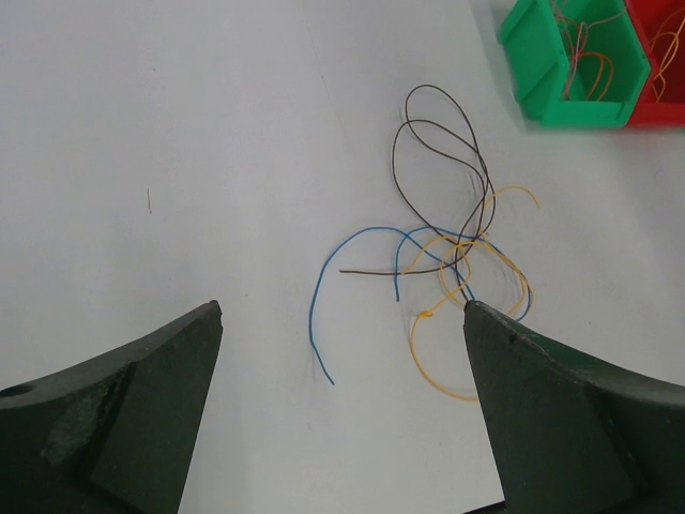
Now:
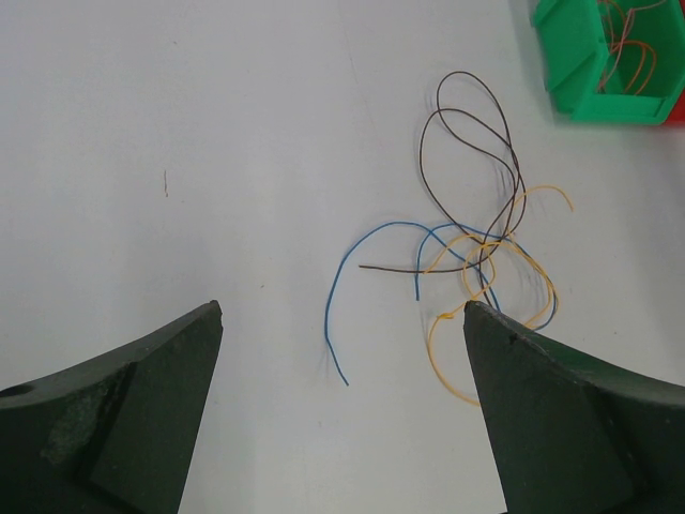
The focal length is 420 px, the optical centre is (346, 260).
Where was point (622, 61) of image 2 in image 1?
[579, 69]
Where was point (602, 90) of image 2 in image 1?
[566, 97]
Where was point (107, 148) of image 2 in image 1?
[92, 170]
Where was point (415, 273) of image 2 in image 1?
[394, 275]
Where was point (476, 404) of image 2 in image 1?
[464, 399]
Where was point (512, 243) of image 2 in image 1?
[485, 242]
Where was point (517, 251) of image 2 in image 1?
[490, 249]
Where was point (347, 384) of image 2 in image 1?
[334, 385]
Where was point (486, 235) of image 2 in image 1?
[460, 235]
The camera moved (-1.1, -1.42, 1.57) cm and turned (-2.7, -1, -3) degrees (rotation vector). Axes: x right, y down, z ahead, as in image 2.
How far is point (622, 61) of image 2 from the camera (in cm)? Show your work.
Match in image 1: (579, 69)
Lens distortion: small
Without the rotation = (579, 69) rotated by (2.7, 1, 3) degrees = (605, 56)
Shift in x = 605 - 622 = -17 px
Pixels from centre = 605 - 346 = 259 px
Depth = (focal length * move right - pixels from centre * move ahead) / shift = (420 * (-1.1) - 259 * 1.57) / (-17) = (-462 - 406.63) / (-17) = -868.63 / (-17) = 51.1 cm
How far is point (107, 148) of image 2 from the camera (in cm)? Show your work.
Match in image 1: (92, 170)
Lens distortion: small
Without the rotation = (92, 170) rotated by (2.7, 1, 3) degrees = (105, 137)
Shift in y = 137 - 148 = -11 px
Pixels from centre = 137 - 260 = -123 px
Depth = (focal length * move down - pixels from centre * move ahead) / shift = (420 * (-1.42) - (-123) * 1.57) / (-11) = (-596.4 - (-193.11)) / (-11) = -403.29 / (-11) = 36.7 cm
